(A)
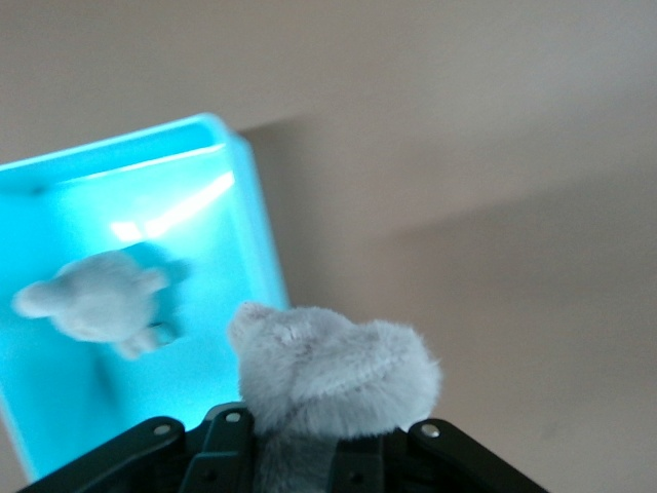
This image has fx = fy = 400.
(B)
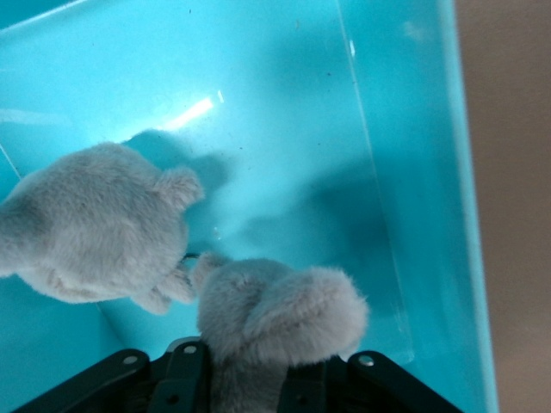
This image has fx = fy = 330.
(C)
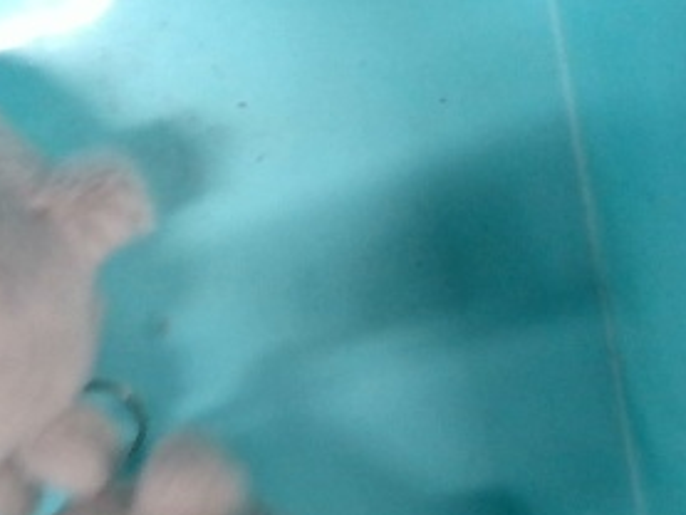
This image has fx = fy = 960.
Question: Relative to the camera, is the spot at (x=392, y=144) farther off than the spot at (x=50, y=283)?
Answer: Yes.

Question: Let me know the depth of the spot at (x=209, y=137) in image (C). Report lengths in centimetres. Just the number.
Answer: 23.1

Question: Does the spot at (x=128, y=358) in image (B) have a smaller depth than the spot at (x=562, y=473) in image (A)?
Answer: Yes.

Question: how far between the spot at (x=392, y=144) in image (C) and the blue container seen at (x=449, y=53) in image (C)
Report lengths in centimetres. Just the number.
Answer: 2.5

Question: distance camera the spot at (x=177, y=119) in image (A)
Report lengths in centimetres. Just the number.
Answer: 36.7

